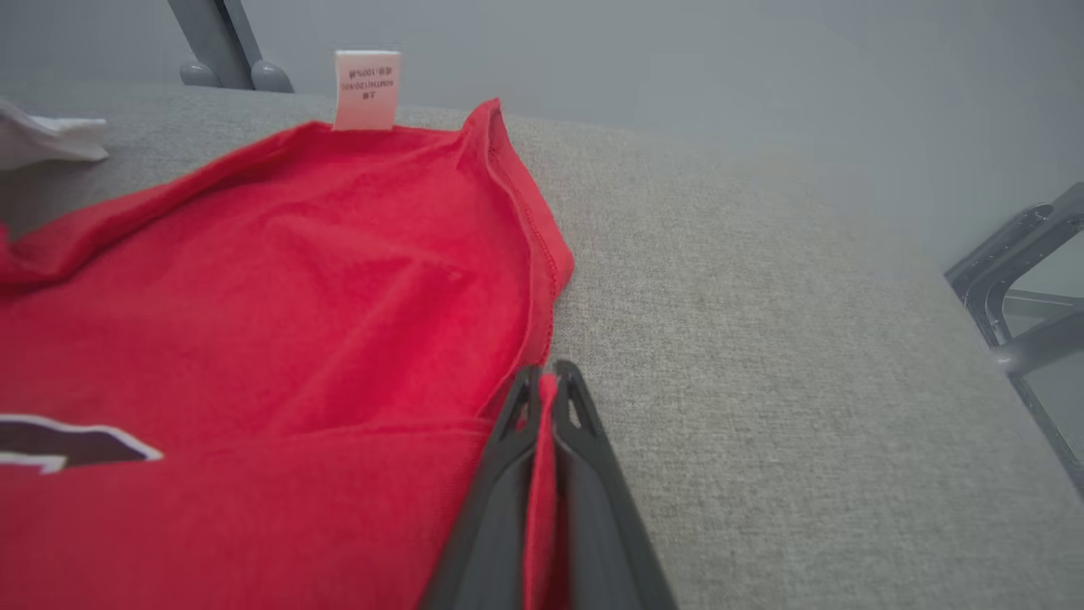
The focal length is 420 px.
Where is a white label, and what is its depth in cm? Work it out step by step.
Position in the image: (366, 90)
Edge pixels: (367, 130), (368, 50)
Apparent span = √((368 - 367)² + (130 - 50)²) = 80 px
Physical span ≈ 2.8 cm
Distance = focal length × physical span / apparent span = 420 × 2.8 / 80 = 14.7 cm
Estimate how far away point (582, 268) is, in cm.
15.4
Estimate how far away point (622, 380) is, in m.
0.128
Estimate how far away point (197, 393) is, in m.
0.103
